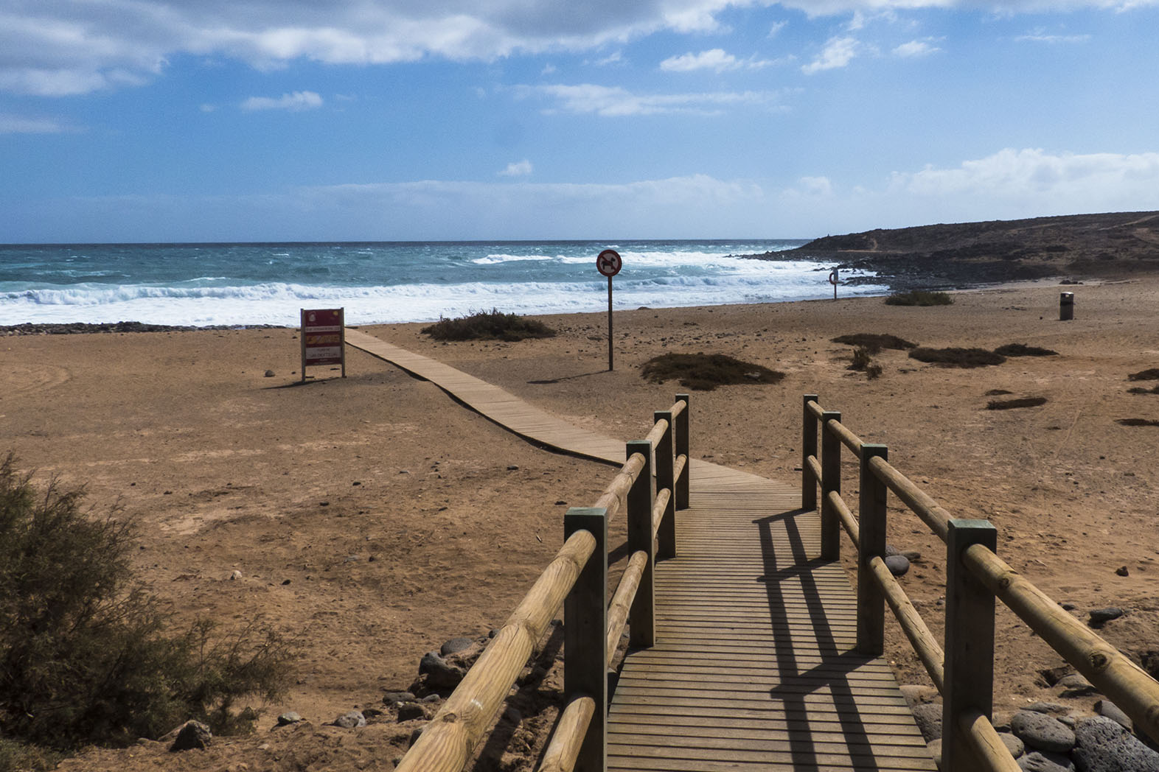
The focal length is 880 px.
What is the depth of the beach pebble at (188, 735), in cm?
353.1
